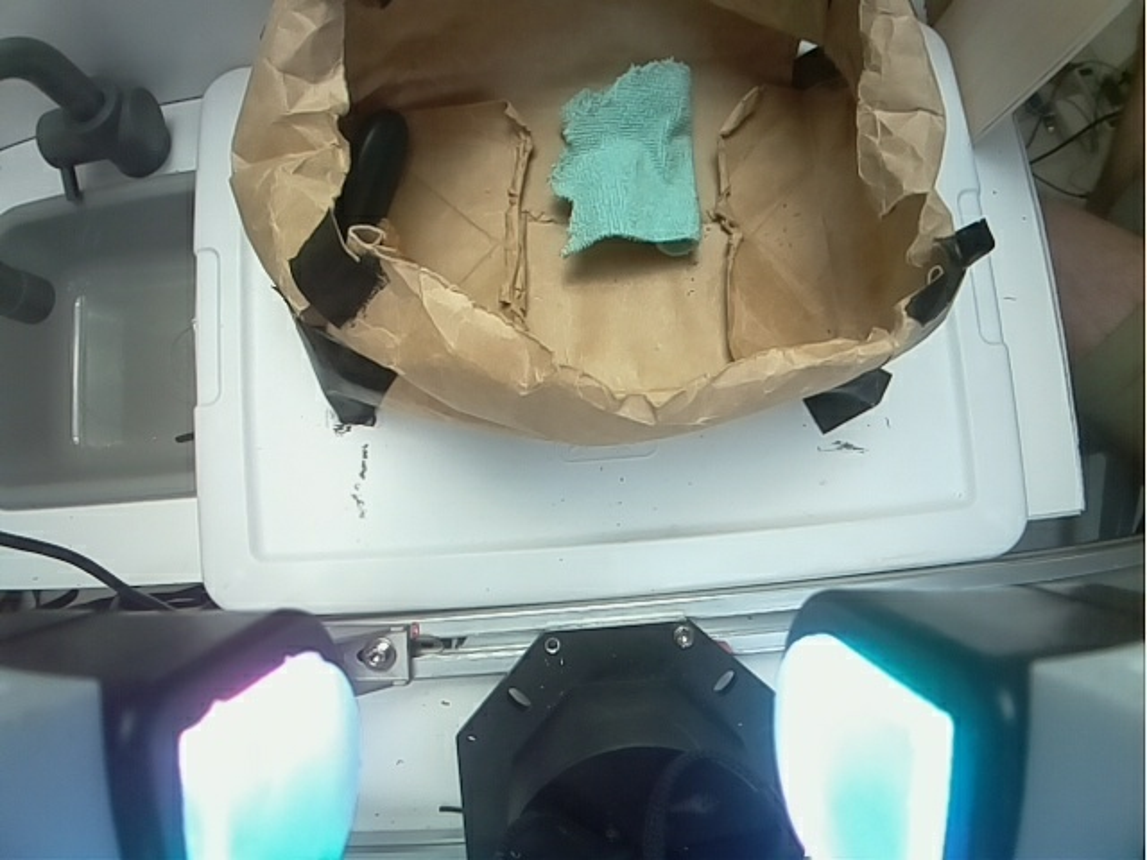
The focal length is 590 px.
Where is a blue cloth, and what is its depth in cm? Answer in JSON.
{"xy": [628, 160], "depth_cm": 28.0}
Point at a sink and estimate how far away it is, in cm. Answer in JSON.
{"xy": [99, 343], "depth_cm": 31.1}
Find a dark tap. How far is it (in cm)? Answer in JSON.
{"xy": [81, 108], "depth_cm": 26.7}
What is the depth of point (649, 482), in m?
0.291
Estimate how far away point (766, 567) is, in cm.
28.6
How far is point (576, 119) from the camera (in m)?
0.287
